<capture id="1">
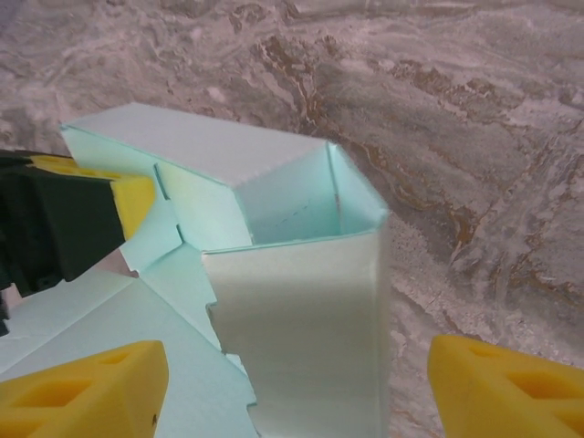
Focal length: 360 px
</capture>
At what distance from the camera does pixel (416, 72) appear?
Pixel (416, 72) appears at a camera distance of 34.9 cm.
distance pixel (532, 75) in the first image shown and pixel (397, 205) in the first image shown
Pixel (532, 75) in the first image shown and pixel (397, 205) in the first image shown sit about 17.1 cm from each other.
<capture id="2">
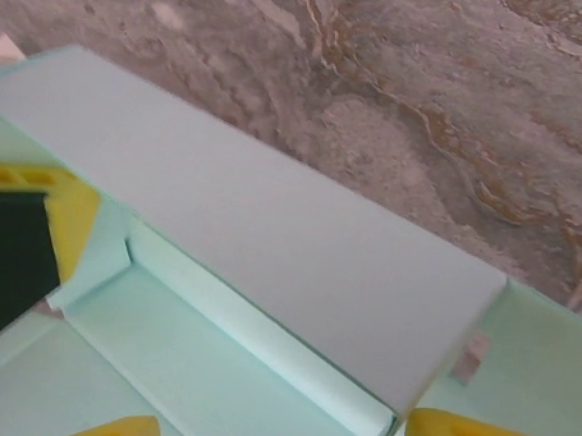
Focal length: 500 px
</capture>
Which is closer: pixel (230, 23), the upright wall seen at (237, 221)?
Comparing pixel (230, 23) and the upright wall seen at (237, 221), the smaller distance from the camera belongs to the upright wall seen at (237, 221).
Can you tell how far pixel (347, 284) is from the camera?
Pixel (347, 284) lies at roughly 9.6 cm from the camera.
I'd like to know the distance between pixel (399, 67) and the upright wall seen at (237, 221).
The straight-line distance between pixel (399, 67) and the upright wall seen at (237, 221) is 22.2 cm.
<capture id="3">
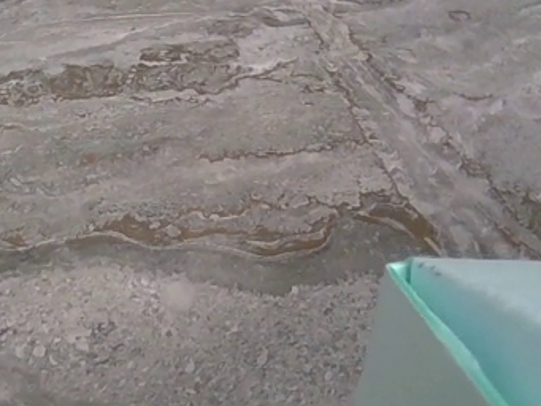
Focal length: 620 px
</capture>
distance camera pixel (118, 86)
Relative to the camera, pixel (118, 86) sits at a depth of 27.9 cm.
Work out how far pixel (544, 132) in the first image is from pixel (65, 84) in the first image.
The distance of pixel (544, 132) in the first image from pixel (65, 84) in the first image is about 56.4 cm.
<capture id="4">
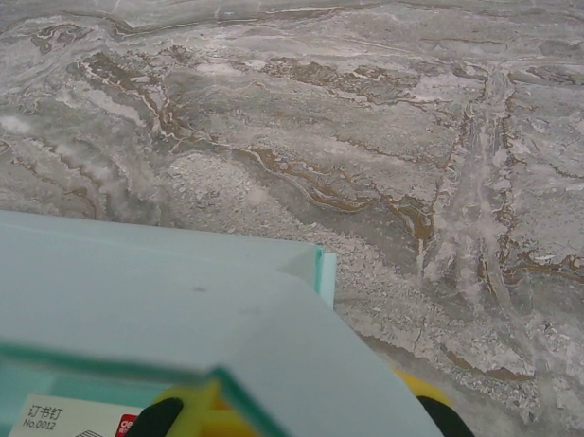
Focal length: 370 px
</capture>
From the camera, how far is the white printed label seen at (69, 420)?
Measured from the camera, the white printed label seen at (69, 420) is 13.7 cm away.
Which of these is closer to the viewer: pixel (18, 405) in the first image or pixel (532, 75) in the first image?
Measured from the camera, the closer of pixel (18, 405) in the first image and pixel (532, 75) in the first image is pixel (18, 405) in the first image.
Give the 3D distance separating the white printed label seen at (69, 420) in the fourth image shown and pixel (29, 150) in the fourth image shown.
In the real scene, the white printed label seen at (69, 420) in the fourth image shown and pixel (29, 150) in the fourth image shown are separated by 20.0 cm, point to point.
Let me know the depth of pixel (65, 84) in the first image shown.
The camera sees pixel (65, 84) in the first image shown at a depth of 48.2 cm.
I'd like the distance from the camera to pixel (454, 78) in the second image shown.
From the lens, pixel (454, 78) in the second image shown is about 28.7 cm away.
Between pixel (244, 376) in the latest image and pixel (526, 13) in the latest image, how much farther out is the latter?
The camera's distance to pixel (526, 13) in the latest image is greater than its distance to pixel (244, 376) in the latest image by 25.0 cm.
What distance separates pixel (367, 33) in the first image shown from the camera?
The depth of pixel (367, 33) in the first image shown is 38.2 cm.
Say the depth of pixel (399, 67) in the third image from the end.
The distance between the lens and pixel (399, 67) in the third image from the end is 29.6 cm.
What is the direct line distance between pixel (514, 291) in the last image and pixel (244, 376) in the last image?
Measured in 3D, the distance from pixel (514, 291) in the last image to pixel (244, 376) in the last image is 16.3 cm.
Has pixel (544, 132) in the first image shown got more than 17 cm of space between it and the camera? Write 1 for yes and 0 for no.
1
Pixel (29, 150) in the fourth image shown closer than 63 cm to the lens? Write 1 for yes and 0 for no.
1
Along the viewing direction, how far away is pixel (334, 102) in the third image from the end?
Pixel (334, 102) in the third image from the end lies at roughly 29.8 cm from the camera.
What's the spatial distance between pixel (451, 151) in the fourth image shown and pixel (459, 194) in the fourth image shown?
In the real scene, pixel (451, 151) in the fourth image shown and pixel (459, 194) in the fourth image shown are separated by 3.6 cm, point to point.
